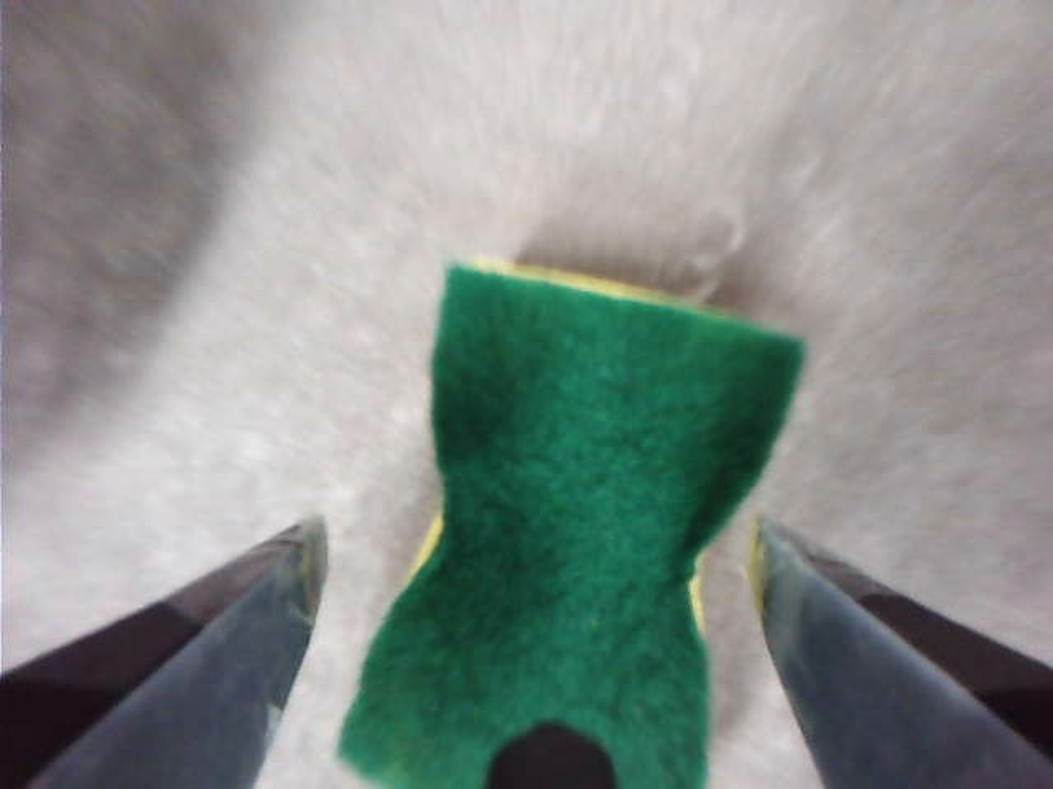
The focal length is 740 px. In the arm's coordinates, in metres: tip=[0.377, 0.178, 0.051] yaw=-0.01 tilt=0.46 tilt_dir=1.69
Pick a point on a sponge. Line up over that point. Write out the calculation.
Sponge: pixel (583, 558)
Going straight down, the gripper lands at: (539, 535)
Offset right in the image ≈ 0.008 m
Offset up in the image ≈ -0.003 m
Image right, in the arm's axes = (cos(yaw), sin(yaw)) = (cos(-0.01), sin(-0.01)) = (1.000, -0.010)
Image up, in the arm's axes = (-sin(yaw), cos(yaw)) = (0.010, 1.000)
Move = offset right × image right + offset up × image up = 0.008 × (1.000, -0.010) + (-0.003) × (0.010, 1.000) = (0.008, -0.003) m
Target = tip + move = (0.377, 0.178) + (0.008, -0.003) = (0.385, 0.175) m
Distance to move = √(0.008² + (-0.003)²) = 0.009 m
Lined up before the move (within 0.02 m)? 0.009 < 0.02, so yes
